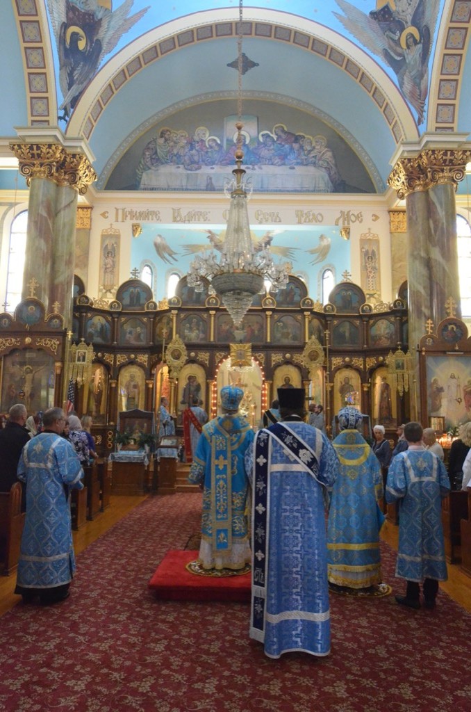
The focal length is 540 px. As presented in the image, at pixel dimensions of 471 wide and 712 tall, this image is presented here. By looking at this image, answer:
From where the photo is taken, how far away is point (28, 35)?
44.9ft

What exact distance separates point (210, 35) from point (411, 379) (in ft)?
41.2

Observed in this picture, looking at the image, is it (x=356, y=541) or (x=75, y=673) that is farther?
(x=356, y=541)

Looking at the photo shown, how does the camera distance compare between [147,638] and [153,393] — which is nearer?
[147,638]

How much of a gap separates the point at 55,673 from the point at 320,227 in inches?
701

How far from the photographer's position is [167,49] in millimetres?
17375

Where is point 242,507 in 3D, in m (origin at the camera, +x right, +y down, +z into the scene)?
(0.07, 1.54, 5.48)

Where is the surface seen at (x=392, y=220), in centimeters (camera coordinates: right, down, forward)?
(553, -477, 1906)

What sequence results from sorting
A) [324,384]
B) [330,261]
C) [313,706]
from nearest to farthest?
[313,706]
[324,384]
[330,261]

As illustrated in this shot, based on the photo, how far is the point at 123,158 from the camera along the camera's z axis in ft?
65.8

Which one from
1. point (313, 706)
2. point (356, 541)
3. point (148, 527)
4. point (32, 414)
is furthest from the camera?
point (32, 414)

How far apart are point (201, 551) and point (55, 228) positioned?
11038mm

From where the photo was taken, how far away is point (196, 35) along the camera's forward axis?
1720 cm

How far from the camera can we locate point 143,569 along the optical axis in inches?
236

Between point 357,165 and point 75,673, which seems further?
point 357,165

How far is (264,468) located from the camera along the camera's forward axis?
4.01m

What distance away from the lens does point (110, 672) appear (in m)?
3.59

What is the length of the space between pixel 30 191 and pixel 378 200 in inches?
459

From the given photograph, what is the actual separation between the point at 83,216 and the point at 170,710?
17963 millimetres

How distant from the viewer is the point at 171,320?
17.1 meters

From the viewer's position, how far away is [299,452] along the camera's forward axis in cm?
392

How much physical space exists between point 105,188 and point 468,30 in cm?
1244

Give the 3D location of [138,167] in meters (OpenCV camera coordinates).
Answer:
(-3.60, -7.01, 20.06)
